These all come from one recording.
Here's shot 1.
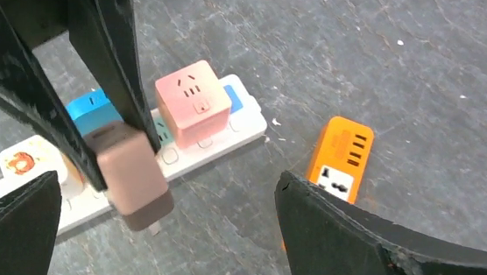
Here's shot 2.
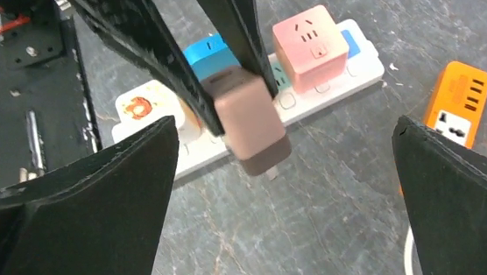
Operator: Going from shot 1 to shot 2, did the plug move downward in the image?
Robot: no
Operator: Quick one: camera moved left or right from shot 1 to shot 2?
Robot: left
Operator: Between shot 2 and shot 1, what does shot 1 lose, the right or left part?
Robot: left
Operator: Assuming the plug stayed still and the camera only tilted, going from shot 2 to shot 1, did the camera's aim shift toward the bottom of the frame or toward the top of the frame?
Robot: toward the top of the frame
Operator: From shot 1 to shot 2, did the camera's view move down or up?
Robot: down
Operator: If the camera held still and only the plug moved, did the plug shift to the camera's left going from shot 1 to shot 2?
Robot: no
